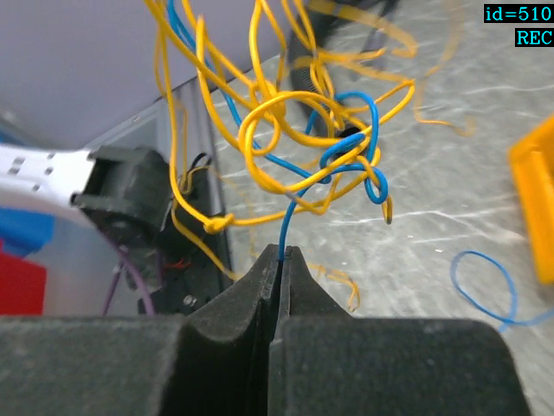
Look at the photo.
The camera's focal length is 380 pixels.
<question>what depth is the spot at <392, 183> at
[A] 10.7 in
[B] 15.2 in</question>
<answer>[B]</answer>
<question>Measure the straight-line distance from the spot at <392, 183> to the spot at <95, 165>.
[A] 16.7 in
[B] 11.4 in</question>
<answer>[B]</answer>
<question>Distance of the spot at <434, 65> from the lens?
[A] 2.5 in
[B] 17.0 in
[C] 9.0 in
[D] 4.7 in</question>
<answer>[B]</answer>
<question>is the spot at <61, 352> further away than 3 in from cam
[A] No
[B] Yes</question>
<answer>[A]</answer>
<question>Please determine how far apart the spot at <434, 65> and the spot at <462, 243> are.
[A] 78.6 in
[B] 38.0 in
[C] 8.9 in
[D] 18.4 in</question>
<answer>[C]</answer>
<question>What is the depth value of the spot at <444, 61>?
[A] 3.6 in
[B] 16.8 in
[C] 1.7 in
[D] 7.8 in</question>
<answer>[B]</answer>
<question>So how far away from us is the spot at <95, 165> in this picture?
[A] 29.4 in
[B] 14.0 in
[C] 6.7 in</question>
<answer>[B]</answer>
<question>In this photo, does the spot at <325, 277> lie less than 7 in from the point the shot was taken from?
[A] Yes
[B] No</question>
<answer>[B]</answer>
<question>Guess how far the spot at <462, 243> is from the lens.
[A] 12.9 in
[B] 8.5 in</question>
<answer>[A]</answer>
